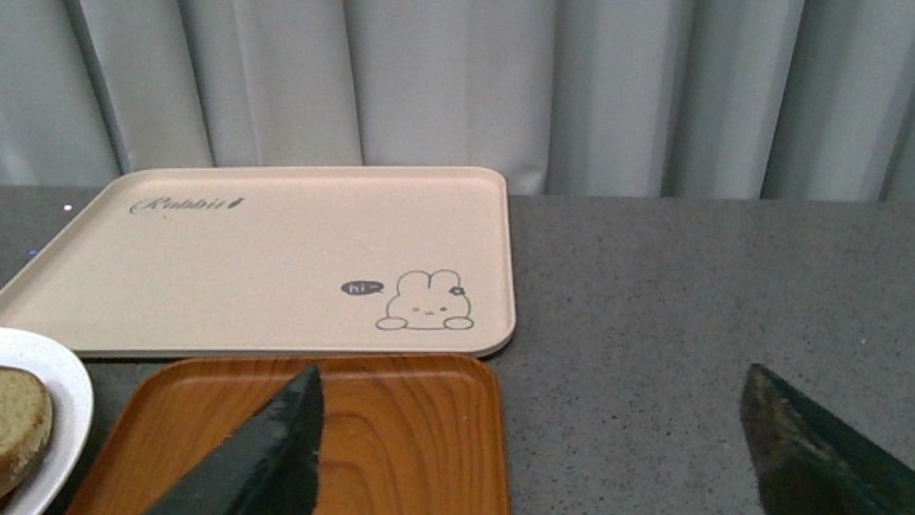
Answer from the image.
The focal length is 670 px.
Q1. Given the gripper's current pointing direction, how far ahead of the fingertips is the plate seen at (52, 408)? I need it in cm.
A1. Close to 19.9 cm.

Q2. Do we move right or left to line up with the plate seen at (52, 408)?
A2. Pretty sure it's left.

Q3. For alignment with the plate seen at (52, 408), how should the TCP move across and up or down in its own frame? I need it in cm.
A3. It's 24.3 cm to the left and 20.7 cm down in the gripper's frame.

